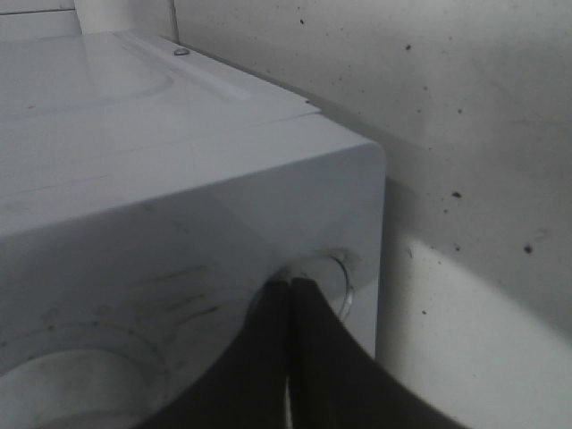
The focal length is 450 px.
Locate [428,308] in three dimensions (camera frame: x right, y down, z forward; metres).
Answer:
(0.048, 0.038, 0.152)

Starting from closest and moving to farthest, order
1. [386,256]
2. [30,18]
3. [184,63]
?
1. [386,256]
2. [184,63]
3. [30,18]

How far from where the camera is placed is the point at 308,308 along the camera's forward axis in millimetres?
98

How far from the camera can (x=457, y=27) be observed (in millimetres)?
115

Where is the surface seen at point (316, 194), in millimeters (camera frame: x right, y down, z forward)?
(8, -1, 116)

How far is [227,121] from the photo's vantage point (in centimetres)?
14.0

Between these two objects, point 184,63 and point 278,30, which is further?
point 184,63

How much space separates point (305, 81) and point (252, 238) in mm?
98

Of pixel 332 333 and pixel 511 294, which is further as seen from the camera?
pixel 511 294

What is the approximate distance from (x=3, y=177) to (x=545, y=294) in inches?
5.20

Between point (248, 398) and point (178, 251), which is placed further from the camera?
point (178, 251)

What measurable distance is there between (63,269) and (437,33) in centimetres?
10.8

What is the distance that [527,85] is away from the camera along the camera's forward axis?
10.2 centimetres

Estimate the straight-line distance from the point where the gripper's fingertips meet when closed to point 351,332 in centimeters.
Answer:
3.4

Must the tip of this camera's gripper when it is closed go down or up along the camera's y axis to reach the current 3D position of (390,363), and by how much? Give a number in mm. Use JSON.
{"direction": "down", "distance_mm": 35}

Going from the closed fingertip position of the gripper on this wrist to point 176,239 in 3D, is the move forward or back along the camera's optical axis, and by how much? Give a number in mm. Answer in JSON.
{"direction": "back", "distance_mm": 21}

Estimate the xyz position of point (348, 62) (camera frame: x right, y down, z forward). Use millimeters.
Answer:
(22, -48, 159)

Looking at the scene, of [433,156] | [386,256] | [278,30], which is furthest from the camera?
[278,30]

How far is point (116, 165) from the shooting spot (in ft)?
0.356

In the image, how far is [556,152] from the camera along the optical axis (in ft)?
0.327

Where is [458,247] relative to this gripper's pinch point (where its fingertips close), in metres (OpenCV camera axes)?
(0.051, -0.017, 0.012)

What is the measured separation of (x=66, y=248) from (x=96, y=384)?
0.028m

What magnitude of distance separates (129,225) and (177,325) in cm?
3.0

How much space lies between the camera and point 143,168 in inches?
4.23

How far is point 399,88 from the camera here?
13.9 centimetres

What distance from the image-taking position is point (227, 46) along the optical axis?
25.4cm

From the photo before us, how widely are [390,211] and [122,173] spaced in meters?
0.092
